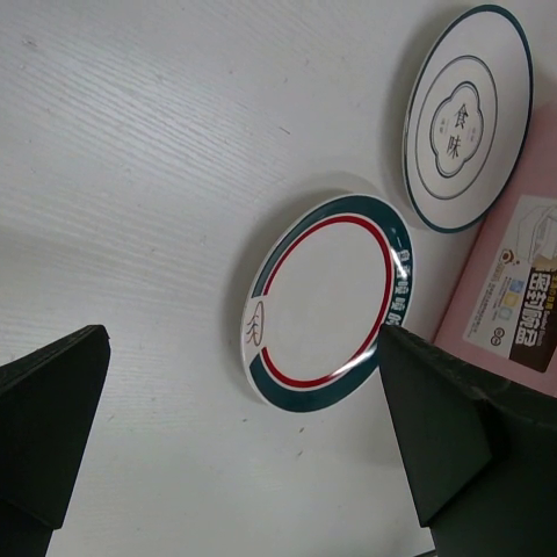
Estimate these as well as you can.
### How far does the hand have to reach forward to get level with the paper label seen at [545, 284]? Use inches. Tell me briefly.
6.5 inches ahead.

### How far must the arm move sideways so the gripper is aligned with the paper label seen at [545, 284]? Use inches. Tell me briefly.
10.2 inches right, roughly.

